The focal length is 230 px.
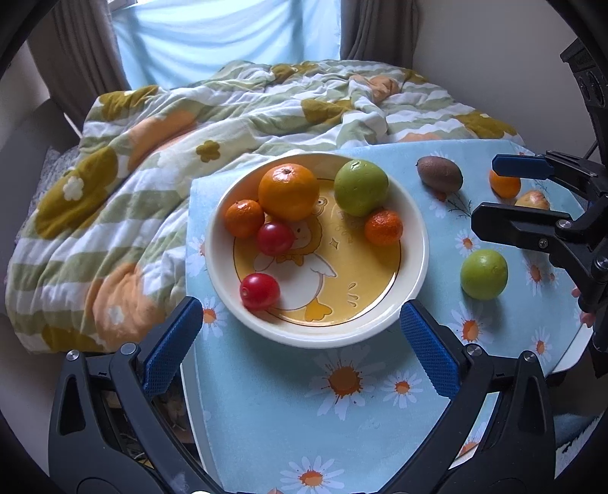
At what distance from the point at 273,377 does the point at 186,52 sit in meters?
1.478

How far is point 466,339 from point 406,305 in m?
0.143

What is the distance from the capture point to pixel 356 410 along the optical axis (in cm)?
14.4

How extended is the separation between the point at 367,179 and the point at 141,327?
1.584 feet

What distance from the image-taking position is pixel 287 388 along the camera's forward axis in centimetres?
15.7

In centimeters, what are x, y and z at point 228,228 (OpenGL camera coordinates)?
(-6.7, 0.4, -20.5)

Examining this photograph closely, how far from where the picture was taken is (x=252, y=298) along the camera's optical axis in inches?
6.59

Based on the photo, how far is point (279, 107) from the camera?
628mm

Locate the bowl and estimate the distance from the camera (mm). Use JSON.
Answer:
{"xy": [414, 243], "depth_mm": 195}

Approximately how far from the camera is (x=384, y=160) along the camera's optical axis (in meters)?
0.294

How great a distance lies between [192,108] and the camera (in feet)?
2.005

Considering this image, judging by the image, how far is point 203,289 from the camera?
20.5cm

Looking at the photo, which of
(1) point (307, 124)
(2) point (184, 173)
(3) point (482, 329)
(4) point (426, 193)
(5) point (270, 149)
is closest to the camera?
(3) point (482, 329)

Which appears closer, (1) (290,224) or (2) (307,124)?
(1) (290,224)

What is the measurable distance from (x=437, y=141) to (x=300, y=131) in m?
0.412

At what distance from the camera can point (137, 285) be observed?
1.317 feet

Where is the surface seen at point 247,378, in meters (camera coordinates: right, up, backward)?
(-0.045, -0.120, -0.161)

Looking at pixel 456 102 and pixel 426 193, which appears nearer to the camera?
pixel 426 193

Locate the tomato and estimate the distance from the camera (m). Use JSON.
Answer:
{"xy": [260, 290], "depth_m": 0.169}
